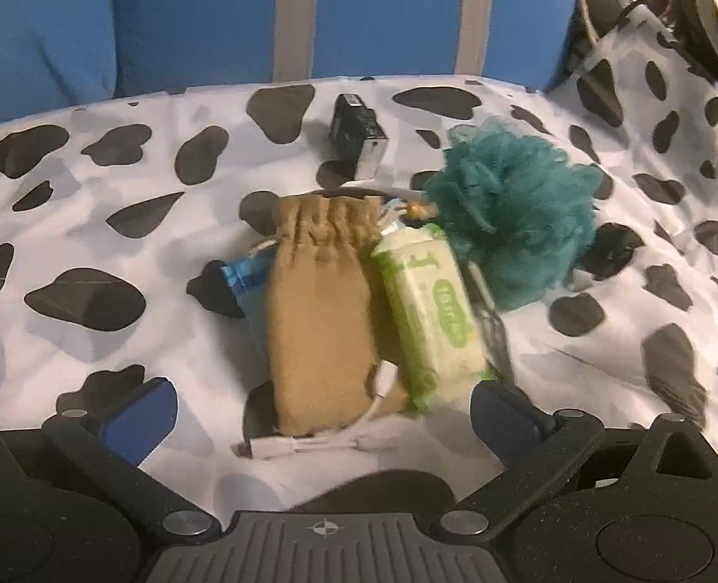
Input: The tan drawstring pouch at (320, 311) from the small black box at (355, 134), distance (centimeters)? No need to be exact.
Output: I'd say 21 centimeters.
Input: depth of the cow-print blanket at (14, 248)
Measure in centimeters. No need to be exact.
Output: Estimated at 27 centimeters.
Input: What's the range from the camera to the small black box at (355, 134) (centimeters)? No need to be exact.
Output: The depth is 40 centimeters.
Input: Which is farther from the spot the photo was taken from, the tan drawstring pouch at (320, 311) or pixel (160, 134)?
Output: That's pixel (160, 134).
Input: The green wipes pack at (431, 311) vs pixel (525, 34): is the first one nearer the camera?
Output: Yes.
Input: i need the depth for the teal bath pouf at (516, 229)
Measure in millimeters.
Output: Its depth is about 295 millimeters.
